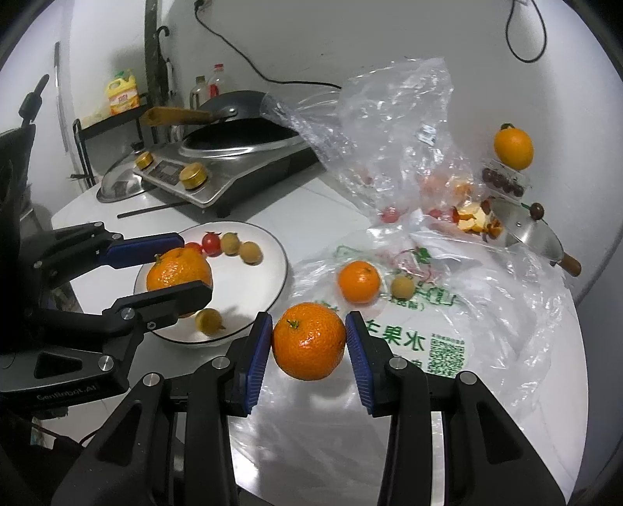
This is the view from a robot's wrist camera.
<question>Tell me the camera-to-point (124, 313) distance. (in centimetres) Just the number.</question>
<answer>8.2</answer>
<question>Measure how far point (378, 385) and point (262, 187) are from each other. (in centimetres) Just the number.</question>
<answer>39.7</answer>
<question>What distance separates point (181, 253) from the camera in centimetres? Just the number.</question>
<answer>13.0</answer>
